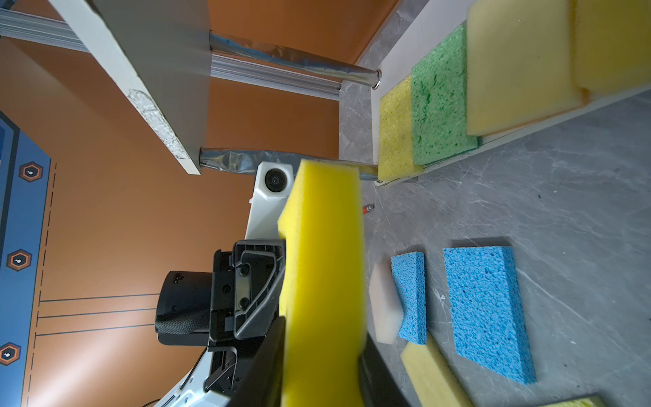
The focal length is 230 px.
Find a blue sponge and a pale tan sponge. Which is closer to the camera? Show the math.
Blue sponge: pixel (491, 340), depth ≈ 24.2 cm
Pale tan sponge: pixel (523, 88), depth ≈ 16.5 cm
Depths: 16.5 < 24.2
Answer: pale tan sponge
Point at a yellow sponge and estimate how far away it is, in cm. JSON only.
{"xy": [319, 222], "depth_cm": 8.5}
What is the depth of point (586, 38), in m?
0.135
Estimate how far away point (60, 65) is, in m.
0.593
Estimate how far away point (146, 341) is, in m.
0.604
